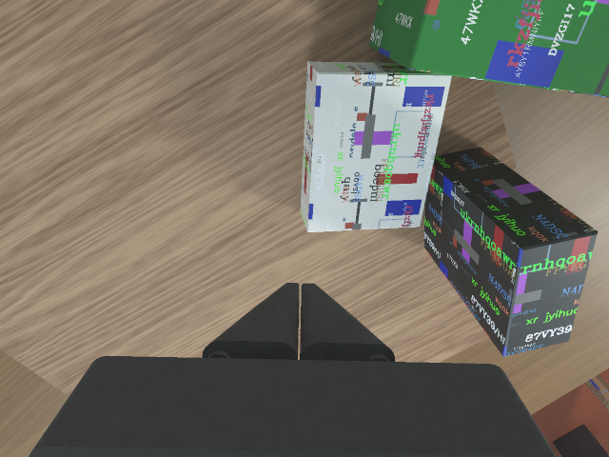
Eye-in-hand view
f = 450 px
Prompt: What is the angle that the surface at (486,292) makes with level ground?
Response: About 90°

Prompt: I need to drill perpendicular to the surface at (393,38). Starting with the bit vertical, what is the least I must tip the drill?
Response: About 90°

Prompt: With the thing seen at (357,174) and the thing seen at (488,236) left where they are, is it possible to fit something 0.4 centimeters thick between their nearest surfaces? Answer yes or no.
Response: Yes

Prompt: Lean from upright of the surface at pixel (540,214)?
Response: About 0°

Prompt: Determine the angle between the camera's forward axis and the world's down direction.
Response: About 33°

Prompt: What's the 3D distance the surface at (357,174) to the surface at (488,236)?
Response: About 7.3 centimeters

